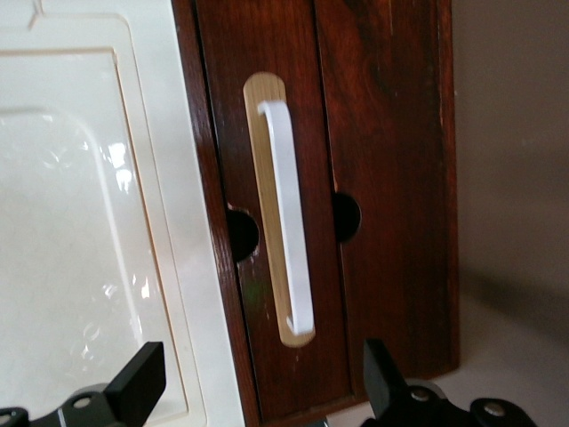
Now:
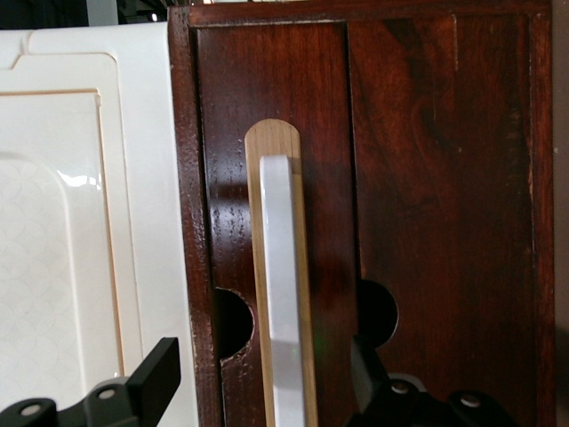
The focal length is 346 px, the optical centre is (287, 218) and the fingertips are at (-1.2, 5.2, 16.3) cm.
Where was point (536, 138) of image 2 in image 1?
[443, 84]
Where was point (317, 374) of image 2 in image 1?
[309, 266]
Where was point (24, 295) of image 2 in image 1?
[66, 231]
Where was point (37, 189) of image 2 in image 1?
[67, 139]
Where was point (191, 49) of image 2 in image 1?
[192, 14]
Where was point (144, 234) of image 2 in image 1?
[167, 170]
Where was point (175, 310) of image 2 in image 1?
[198, 229]
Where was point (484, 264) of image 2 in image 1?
[414, 175]
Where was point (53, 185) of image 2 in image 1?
[82, 134]
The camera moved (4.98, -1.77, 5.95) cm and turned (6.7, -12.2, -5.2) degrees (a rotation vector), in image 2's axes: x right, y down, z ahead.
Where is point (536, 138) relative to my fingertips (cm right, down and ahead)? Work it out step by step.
Same point in image 1: (443, 84)
Lens distortion: small
With the camera's turn undone = (443, 84) rotated by (-6.7, 12.2, 5.2) degrees = (546, 134)
Disparity in x = 546 - 536 = 10 px
Pixels from centre = 546 - 287 = 259 px
Depth = (focal length · move right - pixels from centre · move ahead) / disparity = (346 · 4.98 - 259 · 5.95) / 10 = (1723.08 - 1541.05) / 10 = 182.03 / 10 = 18.2 cm
Right of the camera ≈ 13.2 cm
Down from the camera ≈ -4.2 cm
Offset = (right, down, depth) - fingertips = (13.2, -4.2, 18.2) - (-1.2, 5.2, 16.3) = (14.4, -9.4, 1.9) cm
Would the fingertips close on that exact spot? no
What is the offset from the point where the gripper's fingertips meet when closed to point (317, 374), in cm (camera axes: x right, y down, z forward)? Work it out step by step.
Same point in image 1: (309, 266)
Lens distortion: small
With the camera's turn undone = (309, 266) rotated by (-6.7, 12.2, 5.2) degrees = (380, 316)
Disparity in x = 380 - 317 = 63 px
Pixels from centre = 380 - 287 = 93 px
Depth = (focal length · move right - pixels from centre · move ahead) / disparity = (346 · 4.98 - 93 · 5.95) / 63 = (1723.08 - 553.35) / 63 = 1169.73 / 63 = 18.6 cm
Right of the camera = (x - centre x) · depth / focal length = (317 - 287) · 18.6 / 346 = 1.6 cm
Down from the camera = (y - centre y) · depth / focal length = (374 - 218) · 18.6 / 346 = 8.4 cm
Offset = (right, down, depth) - fingertips = (1.6, 8.4, 18.6) - (-1.2, 5.2, 16.3) = (2.8, 3.2, 2.3) cm
Would the fingertips close on that exact spot? no
